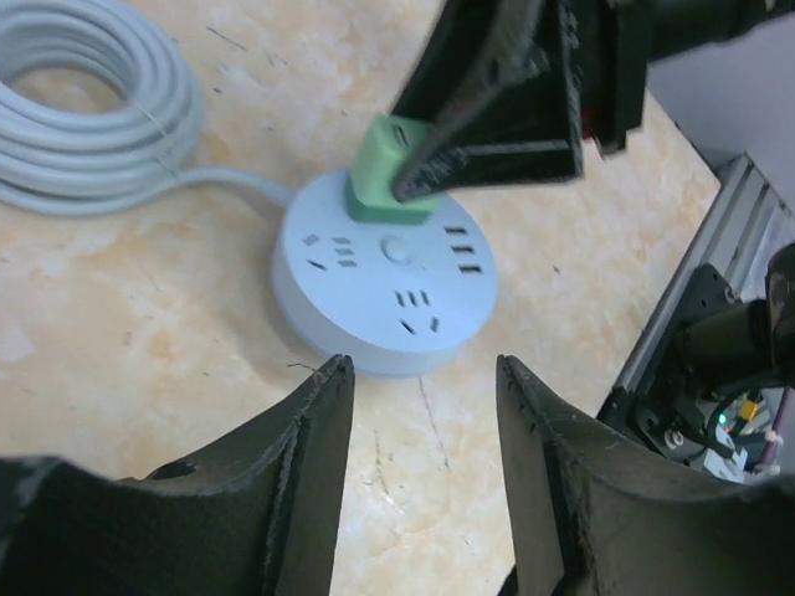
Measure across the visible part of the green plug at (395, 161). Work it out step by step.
True span: about 5.0 cm
Opposite edges: (392, 223), (398, 116)
Span in pixels = sqrt((398 - 392)^2 + (223 - 116)^2) = 107 px
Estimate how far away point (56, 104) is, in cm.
25.2
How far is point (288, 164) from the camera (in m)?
0.306
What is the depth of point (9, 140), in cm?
21.0
